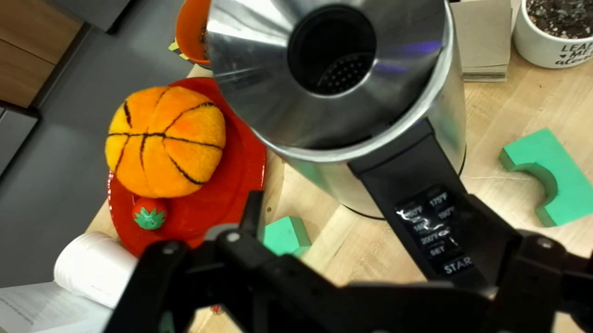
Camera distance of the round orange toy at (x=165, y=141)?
0.372m or so.
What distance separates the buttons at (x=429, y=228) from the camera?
Around 0.155m.
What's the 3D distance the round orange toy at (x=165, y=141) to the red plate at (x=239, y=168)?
Approximately 0.095m.
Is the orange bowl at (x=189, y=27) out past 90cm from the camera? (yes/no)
no
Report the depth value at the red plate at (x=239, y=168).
Somewhere near 0.427m.
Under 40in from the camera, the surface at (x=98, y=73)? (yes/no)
no
